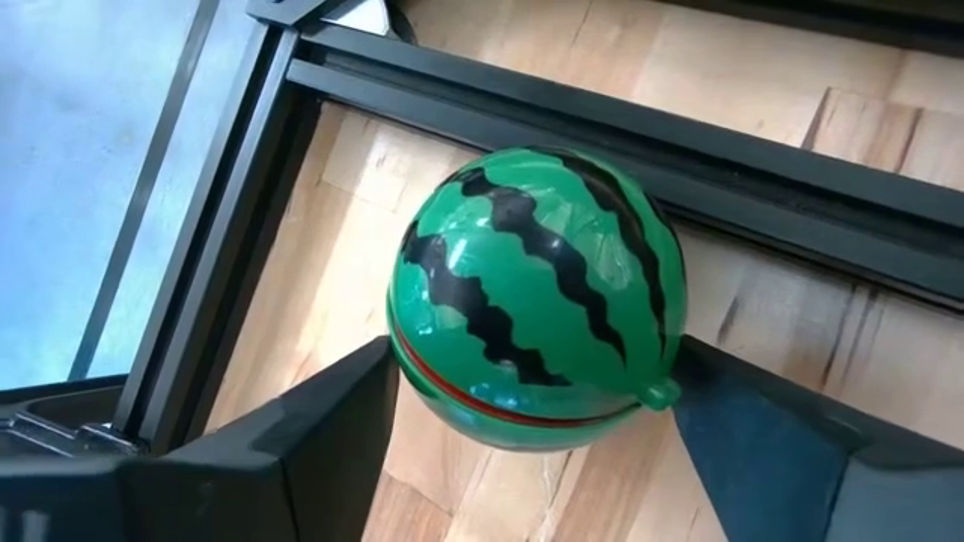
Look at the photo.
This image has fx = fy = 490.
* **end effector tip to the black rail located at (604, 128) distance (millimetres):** 57
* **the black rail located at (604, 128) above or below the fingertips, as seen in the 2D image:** above
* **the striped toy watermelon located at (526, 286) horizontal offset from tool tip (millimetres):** 5 left
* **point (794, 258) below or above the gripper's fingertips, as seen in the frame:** above
